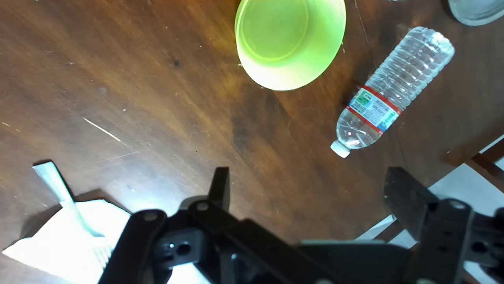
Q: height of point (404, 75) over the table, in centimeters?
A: 5.9
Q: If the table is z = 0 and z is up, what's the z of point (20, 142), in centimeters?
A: 0.0
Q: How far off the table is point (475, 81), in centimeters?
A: 0.0
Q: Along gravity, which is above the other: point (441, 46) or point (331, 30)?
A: point (441, 46)
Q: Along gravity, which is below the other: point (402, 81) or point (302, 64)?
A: point (302, 64)
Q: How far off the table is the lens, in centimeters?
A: 32.1
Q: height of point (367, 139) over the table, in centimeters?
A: 6.9
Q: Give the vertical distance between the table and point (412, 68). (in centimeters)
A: 6.1
